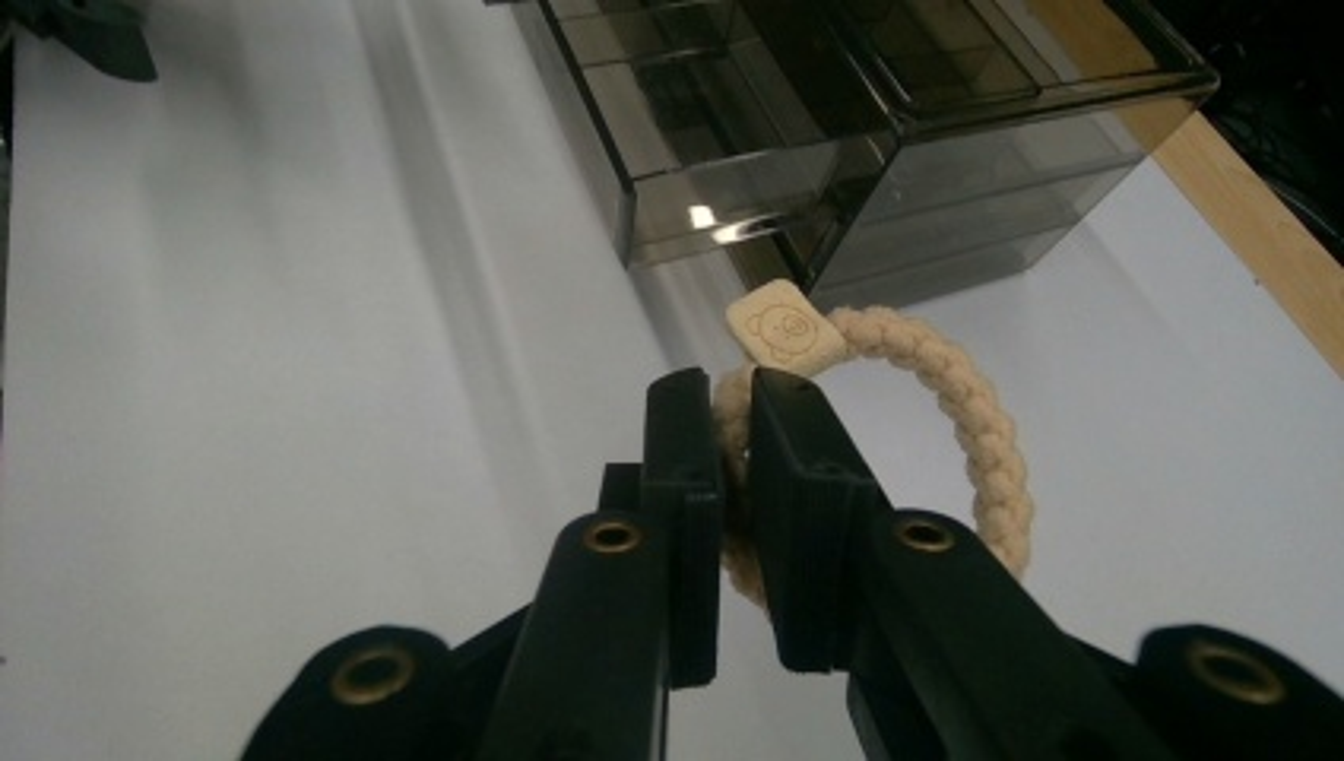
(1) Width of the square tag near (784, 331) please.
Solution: Roughly 1.4 cm
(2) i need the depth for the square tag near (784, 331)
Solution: Roughly 9.3 cm
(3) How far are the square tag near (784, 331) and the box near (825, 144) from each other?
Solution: Roughly 10.8 cm
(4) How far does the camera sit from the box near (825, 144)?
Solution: Roughly 18.2 cm
